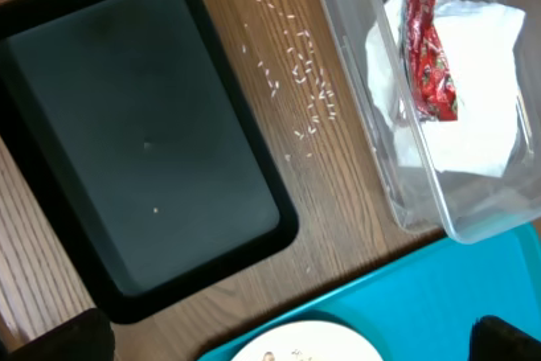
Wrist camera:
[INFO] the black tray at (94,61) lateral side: left
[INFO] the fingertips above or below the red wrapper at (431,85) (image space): below
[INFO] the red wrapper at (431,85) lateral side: right
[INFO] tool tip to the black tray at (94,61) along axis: 30.5 centimeters
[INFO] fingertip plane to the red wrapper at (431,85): 33.0 centimeters
